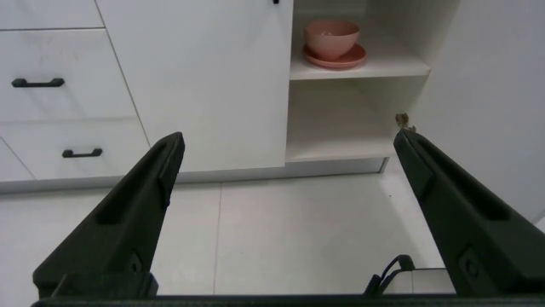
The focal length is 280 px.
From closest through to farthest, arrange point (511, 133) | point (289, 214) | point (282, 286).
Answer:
point (511, 133), point (282, 286), point (289, 214)

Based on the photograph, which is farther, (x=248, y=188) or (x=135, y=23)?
(x=248, y=188)

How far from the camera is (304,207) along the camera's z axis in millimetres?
877

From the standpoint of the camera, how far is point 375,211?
0.870 meters

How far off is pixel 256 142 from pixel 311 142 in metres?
0.212

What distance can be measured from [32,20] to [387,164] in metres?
1.013

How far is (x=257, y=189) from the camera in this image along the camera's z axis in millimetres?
920

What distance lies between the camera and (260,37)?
2.002ft

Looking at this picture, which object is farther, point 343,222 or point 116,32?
point 343,222

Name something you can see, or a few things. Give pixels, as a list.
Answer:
- bowl [332,36]

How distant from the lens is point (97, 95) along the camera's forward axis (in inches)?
26.24

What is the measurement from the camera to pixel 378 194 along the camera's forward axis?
0.912m

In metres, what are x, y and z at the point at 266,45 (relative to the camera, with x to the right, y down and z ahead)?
(-0.014, -0.251, 0.621)

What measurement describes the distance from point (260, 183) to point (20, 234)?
0.713 m

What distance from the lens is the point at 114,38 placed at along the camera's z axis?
0.587m

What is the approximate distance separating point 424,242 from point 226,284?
56.1 centimetres

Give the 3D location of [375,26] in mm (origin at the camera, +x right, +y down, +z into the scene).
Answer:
(332, -427, 907)

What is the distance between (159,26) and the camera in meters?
0.577
